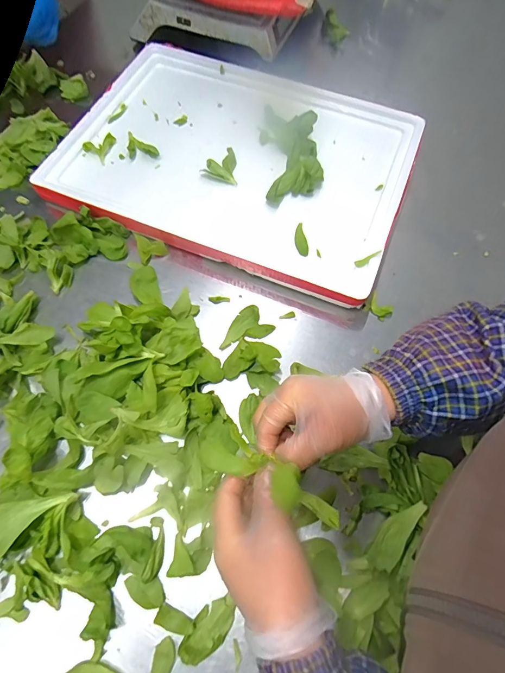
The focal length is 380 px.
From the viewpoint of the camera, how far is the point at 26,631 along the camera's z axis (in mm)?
379

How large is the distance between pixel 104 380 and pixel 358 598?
1.178 feet

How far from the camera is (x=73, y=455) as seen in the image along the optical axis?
0.435 m

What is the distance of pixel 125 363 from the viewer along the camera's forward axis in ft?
1.502

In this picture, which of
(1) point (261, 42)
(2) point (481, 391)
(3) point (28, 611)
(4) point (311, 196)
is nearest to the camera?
(2) point (481, 391)

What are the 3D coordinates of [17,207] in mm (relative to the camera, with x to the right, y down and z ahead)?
(-380, -209, 606)

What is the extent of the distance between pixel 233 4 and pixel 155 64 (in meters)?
0.181

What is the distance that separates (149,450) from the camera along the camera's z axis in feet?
1.388

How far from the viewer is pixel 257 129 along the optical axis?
2.104ft

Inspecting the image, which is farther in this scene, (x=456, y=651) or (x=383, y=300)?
(x=383, y=300)

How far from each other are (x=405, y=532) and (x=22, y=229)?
2.159 feet

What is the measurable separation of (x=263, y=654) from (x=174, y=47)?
895mm

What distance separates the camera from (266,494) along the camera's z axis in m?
0.280

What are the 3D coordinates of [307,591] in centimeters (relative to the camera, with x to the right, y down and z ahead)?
(3.7, 17.0, 25.0)

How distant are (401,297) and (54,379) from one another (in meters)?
0.469

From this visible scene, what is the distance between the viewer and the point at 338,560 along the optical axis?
404 millimetres

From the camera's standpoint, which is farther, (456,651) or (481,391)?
(481,391)

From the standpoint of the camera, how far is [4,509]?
0.397 meters

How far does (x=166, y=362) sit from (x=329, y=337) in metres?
0.221

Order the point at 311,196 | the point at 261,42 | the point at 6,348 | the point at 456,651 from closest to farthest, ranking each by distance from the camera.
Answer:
1. the point at 456,651
2. the point at 6,348
3. the point at 311,196
4. the point at 261,42

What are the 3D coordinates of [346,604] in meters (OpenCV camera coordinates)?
(0.095, 0.271, 0.379)

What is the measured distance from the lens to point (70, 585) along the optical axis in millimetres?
383

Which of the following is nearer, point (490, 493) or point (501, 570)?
point (501, 570)
